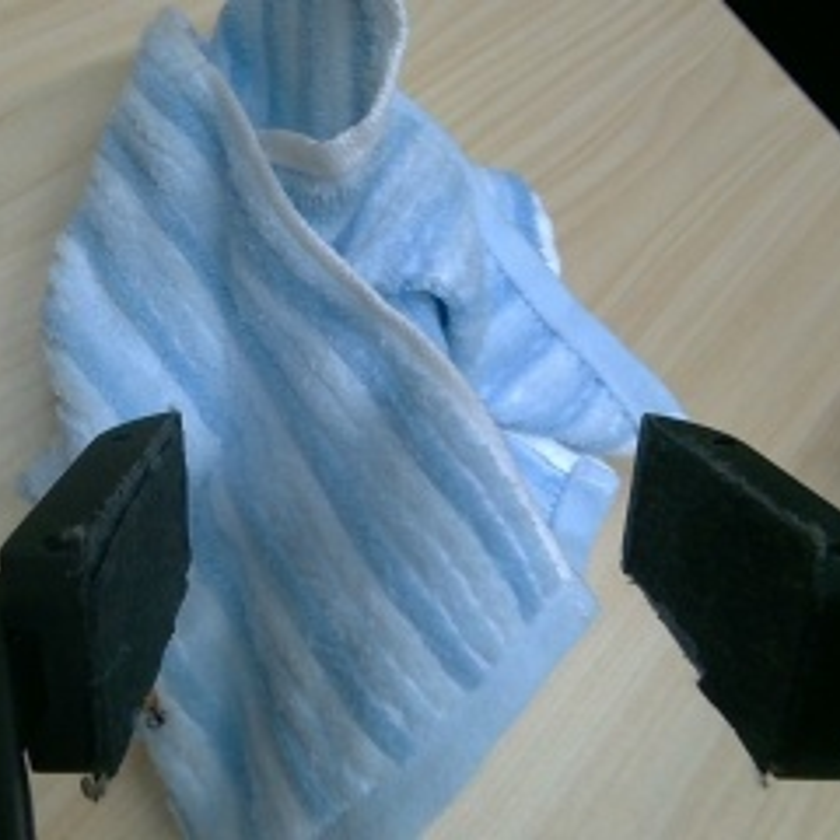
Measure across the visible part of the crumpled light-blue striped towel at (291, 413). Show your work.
Real size ≈ 15.9 cm
Edge pixels: (104, 138), (503, 726)
Size in pixels = √((503 - 104)² + (726 - 138)²) = 711 px
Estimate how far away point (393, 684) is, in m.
0.138
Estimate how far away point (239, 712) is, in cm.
15.2
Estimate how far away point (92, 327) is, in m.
0.166
